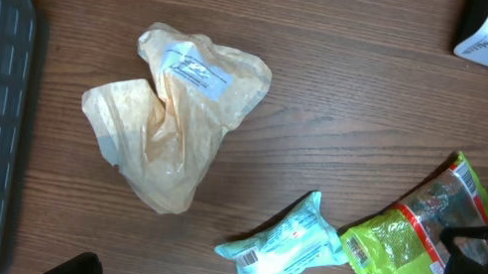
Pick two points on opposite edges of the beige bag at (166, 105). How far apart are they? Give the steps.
Real size ≈ 16.0 cm
Endpoints: (121, 172), (210, 41)
Apparent size = sqrt((210 - 121)^2 + (172 - 41)^2) = 158 px
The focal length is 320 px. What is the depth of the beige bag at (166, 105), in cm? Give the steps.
Distance from the camera = focal length * real size / apparent size = 320 * 16.0 / 158 = 32.4 cm
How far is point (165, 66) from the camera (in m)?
0.302
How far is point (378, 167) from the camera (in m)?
0.382
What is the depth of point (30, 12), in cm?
31.8
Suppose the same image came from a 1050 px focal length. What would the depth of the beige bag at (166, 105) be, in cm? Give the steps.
Distance from the camera = focal length * real size / apparent size = 1050 * 16.0 / 158 = 106.3 cm
